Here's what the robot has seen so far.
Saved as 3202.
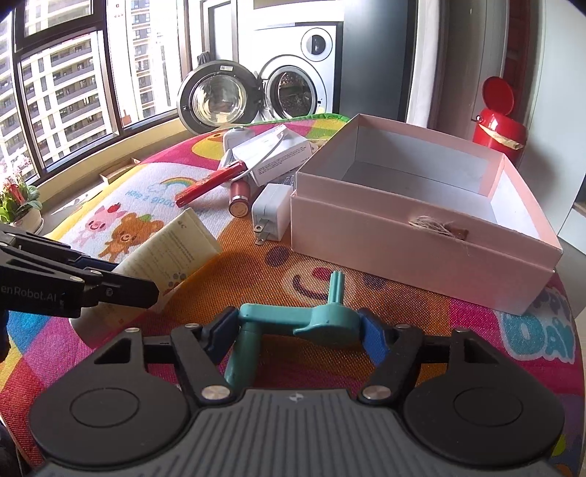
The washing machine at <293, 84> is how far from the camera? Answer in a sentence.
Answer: I'd say 140.0 cm.
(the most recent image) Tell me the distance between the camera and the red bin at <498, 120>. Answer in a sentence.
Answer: It's roughly 80.0 cm from the lens.
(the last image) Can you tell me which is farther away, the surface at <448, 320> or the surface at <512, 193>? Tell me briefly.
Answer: The surface at <512, 193>.
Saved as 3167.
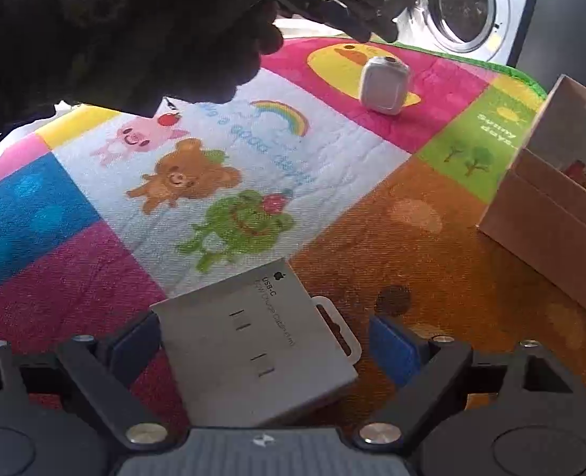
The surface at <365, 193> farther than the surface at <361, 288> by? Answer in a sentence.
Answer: It's 4.8 cm farther away.
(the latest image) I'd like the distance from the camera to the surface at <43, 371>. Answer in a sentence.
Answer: It's 7.5 cm away.
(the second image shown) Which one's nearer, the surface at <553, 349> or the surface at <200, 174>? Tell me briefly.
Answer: The surface at <553, 349>, it seems.
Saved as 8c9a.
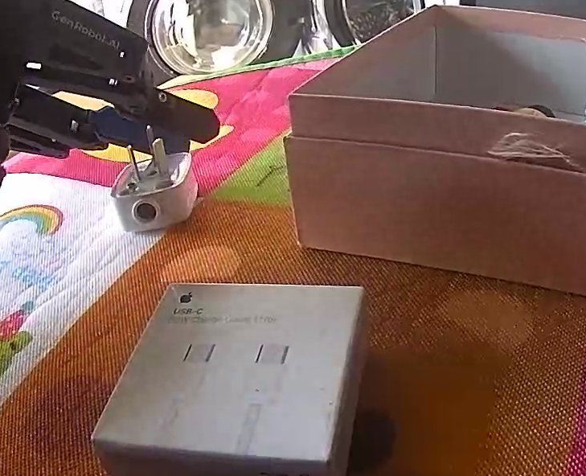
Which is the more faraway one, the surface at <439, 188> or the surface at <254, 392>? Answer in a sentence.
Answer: The farther one is the surface at <439, 188>.
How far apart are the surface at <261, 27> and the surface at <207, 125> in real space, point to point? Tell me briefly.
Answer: Approximately 146.8 cm.
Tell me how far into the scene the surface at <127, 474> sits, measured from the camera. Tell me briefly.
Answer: Depth: 15.5 cm.
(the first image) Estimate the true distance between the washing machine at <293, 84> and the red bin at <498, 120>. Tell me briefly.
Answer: roughly 112.4 cm
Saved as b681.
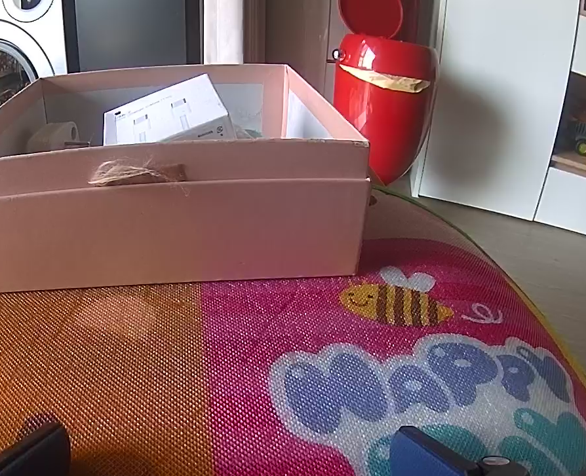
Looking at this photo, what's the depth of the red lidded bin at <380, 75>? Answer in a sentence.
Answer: Its depth is about 108.2 cm.
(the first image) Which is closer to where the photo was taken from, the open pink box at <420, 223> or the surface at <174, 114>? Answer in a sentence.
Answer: The closer one is the open pink box at <420, 223>.
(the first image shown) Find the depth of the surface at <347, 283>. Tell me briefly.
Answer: Depth: 19.6 cm.
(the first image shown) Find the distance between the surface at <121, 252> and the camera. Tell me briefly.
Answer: 21.5 cm.
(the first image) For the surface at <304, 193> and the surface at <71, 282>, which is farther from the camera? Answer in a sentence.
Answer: I think the surface at <304, 193>.
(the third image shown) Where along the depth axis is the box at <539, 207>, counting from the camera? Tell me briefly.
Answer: Roughly 19.8 cm.
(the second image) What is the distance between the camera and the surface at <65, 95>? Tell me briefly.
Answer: About 17.5 cm.
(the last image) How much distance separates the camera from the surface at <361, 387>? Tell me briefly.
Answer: Somewhere near 17.4 cm.
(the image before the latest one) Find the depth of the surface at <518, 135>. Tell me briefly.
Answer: Estimated at 19.0 cm.
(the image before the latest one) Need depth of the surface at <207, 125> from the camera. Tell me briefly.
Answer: Roughly 28.2 cm.
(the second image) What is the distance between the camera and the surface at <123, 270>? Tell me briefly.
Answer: Roughly 20.0 cm from the viewpoint.
